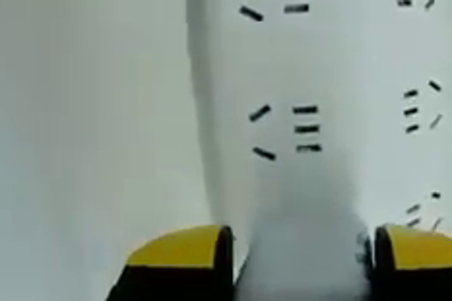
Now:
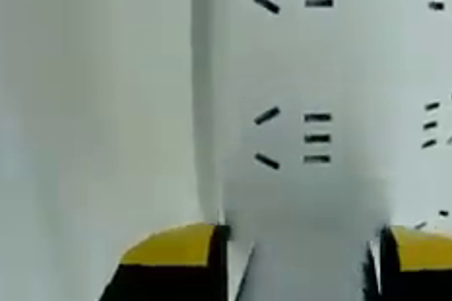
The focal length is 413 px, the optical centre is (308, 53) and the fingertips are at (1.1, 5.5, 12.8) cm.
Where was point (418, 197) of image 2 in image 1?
[407, 179]
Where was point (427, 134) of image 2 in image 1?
[409, 120]
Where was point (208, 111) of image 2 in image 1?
[208, 111]
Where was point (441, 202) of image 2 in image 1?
[432, 184]
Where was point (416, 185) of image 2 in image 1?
[404, 168]
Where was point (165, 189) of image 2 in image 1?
[170, 186]
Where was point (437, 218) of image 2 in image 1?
[430, 200]
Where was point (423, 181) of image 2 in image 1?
[411, 164]
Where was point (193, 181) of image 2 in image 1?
[199, 178]
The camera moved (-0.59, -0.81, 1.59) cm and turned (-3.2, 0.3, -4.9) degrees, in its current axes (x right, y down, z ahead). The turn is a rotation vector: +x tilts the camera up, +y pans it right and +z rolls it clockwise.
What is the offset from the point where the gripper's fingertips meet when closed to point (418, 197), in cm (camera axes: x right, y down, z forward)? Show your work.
In image 1: (407, 179)
Lens distortion: significant, but it mostly cancels in the depth
Corrected for the turn = (407, 179) rotated by (3.2, -0.3, 4.9) degrees = (393, 162)
Shift in y = 162 − 197 = -35 px
Pixels from centre = 162 − 53 = 109 px
Depth = (focal length × move down − pixels from centre × move ahead) / shift = (413 × (-0.81) − 109 × 1.59) / (-35) = (-334.53 − 173.31) / (-35) = -507.84 / (-35) = 14.5 cm
Right of the camera ≈ 4.1 cm
Down from the camera ≈ 5.4 cm
From the fingertips = (right, down, depth) − fingertips = (4.1, 5.4, 14.5) − (1.1, 5.5, 12.8) = (3.0, -0.1, 1.7) cm
Between the fingers? no
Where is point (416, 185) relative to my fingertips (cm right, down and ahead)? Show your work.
In image 1: (404, 168)
Lens distortion: significant, but it mostly cancels in the depth
Corrected for the turn = (404, 168) rotated by (3.2, -0.3, 4.9) degrees = (391, 151)
Shift in y = 151 − 185 = -34 px
Pixels from centre = 151 − 53 = 98 px
Depth = (focal length × move down − pixels from centre × move ahead) / shift = (413 × (-0.81) − 98 × 1.59) / (-34) = (-334.53 − 155.82) / (-34) = -490.35 / (-34) = 14.4 cm
Right of the camera ≈ 4.0 cm
Down from the camera ≈ 4.9 cm
From the fingertips = (right, down, depth) − fingertips = (4.0, 4.9, 14.4) − (1.1, 5.5, 12.8) = (2.9, -0.6, 1.6) cm
Between the fingers? no
